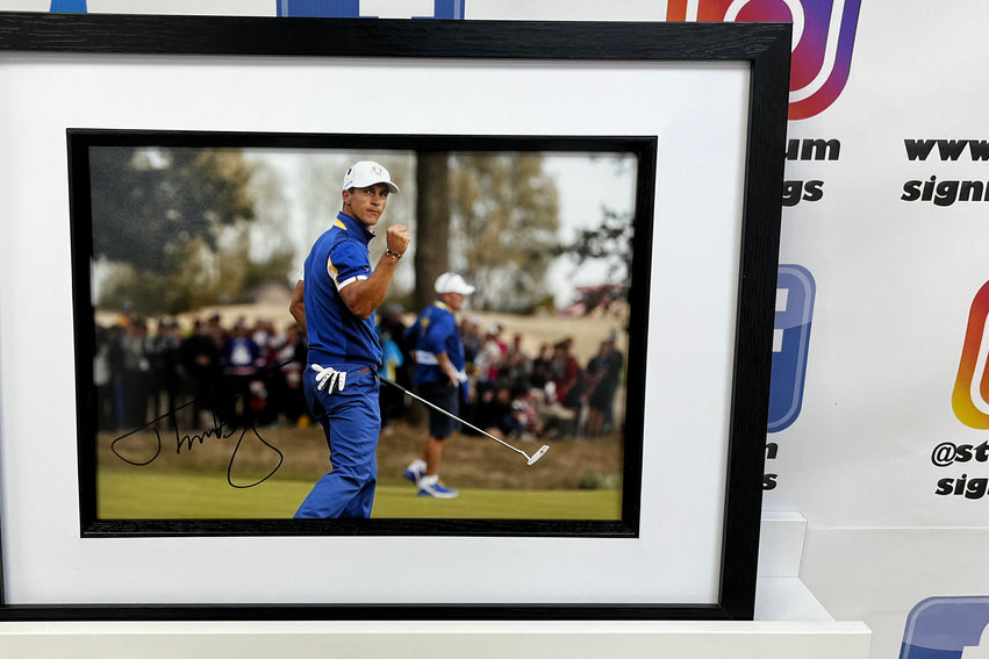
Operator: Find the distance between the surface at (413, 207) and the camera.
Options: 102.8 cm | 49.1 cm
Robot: 49.1 cm
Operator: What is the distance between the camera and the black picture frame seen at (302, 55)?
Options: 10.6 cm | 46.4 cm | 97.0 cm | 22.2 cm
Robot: 46.4 cm
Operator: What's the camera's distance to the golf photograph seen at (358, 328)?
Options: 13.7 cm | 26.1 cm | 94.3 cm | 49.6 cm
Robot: 49.6 cm
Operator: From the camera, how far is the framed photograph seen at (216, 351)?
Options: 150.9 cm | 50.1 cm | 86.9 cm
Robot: 50.1 cm
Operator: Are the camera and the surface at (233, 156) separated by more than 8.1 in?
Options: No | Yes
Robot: Yes
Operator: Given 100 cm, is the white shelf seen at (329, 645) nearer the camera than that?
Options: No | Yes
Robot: Yes
